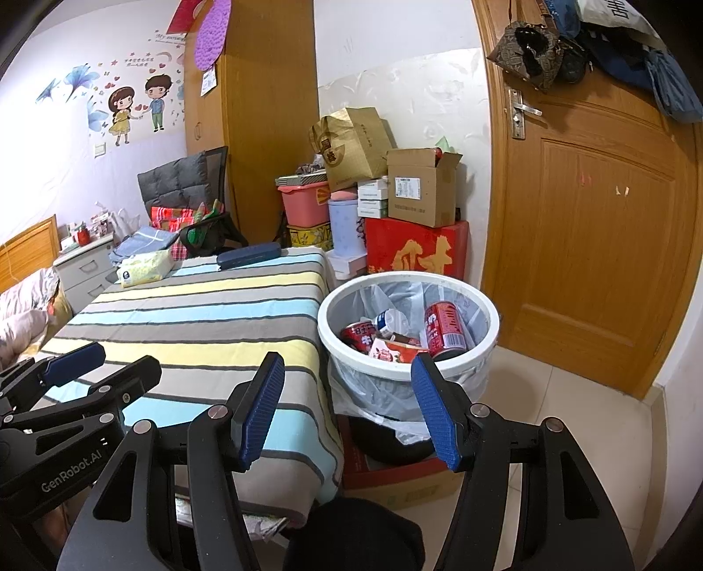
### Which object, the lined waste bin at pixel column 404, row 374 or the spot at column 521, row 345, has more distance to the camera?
The spot at column 521, row 345

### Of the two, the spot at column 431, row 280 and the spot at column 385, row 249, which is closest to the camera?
The spot at column 431, row 280

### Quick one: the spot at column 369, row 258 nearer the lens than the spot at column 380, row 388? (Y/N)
N

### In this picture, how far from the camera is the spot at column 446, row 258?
89.7 centimeters

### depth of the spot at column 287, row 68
99.6 centimeters

